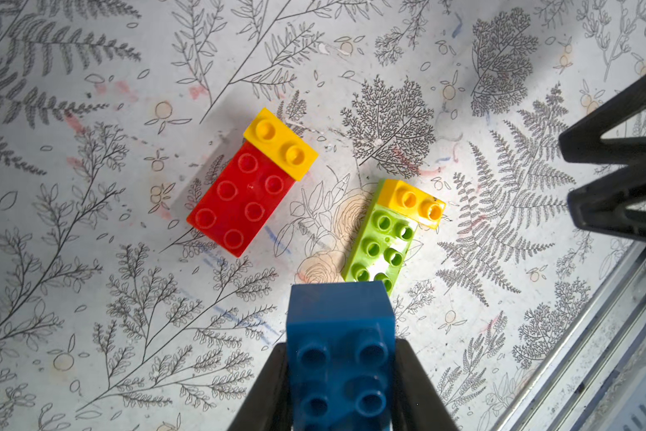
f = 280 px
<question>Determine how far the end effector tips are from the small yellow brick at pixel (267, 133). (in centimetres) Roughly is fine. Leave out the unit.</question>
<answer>9</answer>
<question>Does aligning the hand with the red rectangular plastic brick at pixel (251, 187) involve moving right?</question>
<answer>No</answer>
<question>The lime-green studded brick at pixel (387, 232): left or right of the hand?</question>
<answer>right</answer>
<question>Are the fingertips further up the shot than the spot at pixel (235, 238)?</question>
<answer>No</answer>
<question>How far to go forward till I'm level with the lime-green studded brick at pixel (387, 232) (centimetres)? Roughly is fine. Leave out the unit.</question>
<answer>8</answer>
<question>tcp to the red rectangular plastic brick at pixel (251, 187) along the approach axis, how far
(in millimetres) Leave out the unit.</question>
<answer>68</answer>
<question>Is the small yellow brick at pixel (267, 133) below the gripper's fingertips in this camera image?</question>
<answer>No</answer>
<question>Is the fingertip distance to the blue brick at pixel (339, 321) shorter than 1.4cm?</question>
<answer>No</answer>
